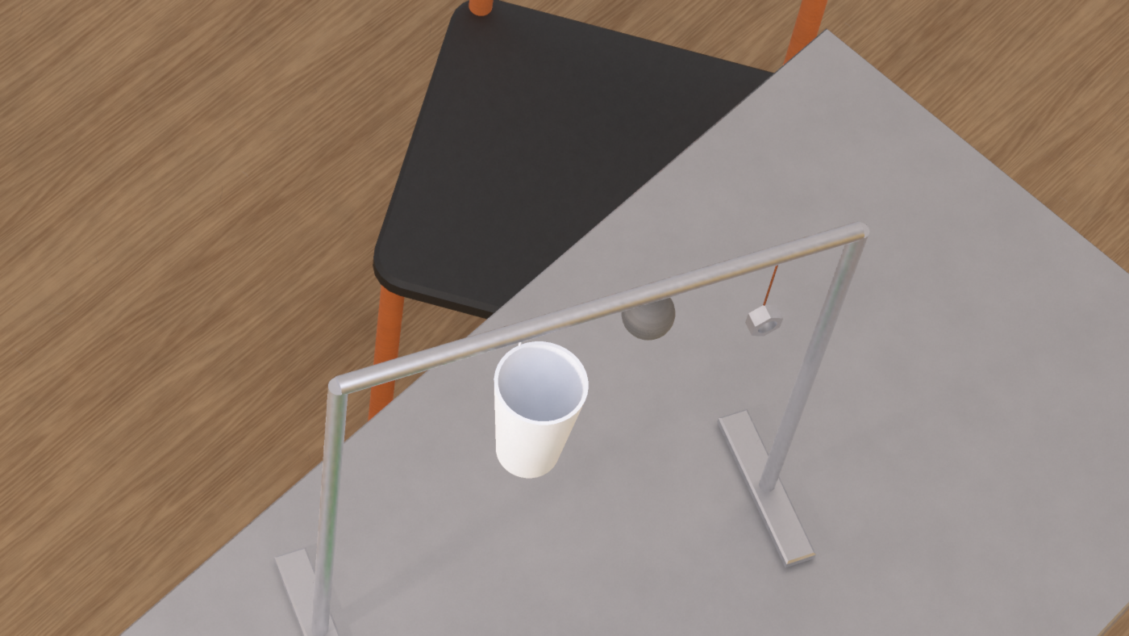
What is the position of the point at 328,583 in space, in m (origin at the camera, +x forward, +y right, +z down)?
(2.501, -0.202, 0.228)

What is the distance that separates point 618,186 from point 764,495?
0.752 meters

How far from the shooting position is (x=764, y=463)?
8.947 feet

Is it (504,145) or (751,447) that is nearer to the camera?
(751,447)

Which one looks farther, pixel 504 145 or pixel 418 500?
pixel 504 145

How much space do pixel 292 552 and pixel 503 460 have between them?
0.376m

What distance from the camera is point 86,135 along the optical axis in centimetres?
388.1

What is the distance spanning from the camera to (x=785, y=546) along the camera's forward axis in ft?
8.815

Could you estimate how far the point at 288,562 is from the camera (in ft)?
8.617

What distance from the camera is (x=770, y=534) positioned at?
2.700 m

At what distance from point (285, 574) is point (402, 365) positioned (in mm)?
469

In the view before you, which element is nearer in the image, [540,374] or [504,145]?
[540,374]

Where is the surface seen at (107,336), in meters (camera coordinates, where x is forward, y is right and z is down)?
(3.734, -0.584, 0.024)

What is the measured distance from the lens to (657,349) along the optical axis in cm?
279.0

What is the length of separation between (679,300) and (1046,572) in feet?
1.425

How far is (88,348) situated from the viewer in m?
3.723

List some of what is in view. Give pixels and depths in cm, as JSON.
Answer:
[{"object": "ball", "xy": [650, 320], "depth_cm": 228.6}, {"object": "nut", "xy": [764, 320], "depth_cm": 237.0}]

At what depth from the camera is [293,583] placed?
2.617 meters
